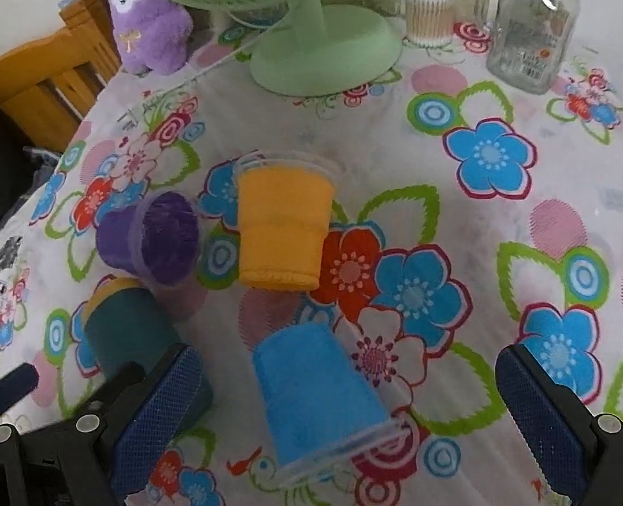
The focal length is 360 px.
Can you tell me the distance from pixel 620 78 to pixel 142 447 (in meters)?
0.641

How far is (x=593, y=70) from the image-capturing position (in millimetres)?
289

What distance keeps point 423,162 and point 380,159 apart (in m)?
0.037

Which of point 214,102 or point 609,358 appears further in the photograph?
point 214,102

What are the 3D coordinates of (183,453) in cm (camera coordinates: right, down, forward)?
(-9.9, 14.9, 22.3)

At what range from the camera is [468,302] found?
0.741 ft

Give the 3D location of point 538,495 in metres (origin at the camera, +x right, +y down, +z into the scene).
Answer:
(0.145, 0.165, 0.159)

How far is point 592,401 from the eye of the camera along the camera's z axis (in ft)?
0.572

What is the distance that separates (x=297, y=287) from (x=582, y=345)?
20.8cm

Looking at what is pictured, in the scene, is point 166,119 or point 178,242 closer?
point 178,242

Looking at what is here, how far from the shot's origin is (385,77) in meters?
0.331

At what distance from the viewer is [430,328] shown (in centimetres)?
22.5

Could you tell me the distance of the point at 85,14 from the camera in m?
0.378

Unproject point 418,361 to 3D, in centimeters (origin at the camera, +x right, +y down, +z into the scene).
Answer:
(6.9, 7.2, 21.8)

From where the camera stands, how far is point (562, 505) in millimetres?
150

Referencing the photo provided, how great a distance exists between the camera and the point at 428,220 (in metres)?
0.257

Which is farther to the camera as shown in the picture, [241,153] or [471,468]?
[241,153]

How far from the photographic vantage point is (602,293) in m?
0.202

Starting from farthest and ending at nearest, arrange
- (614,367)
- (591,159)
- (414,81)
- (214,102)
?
(214,102) > (414,81) > (591,159) > (614,367)

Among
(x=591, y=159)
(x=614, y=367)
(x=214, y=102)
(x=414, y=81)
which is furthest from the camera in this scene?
(x=214, y=102)

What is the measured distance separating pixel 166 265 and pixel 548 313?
28.3 cm

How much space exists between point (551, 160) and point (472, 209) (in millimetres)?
100

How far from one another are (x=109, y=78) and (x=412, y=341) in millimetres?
646
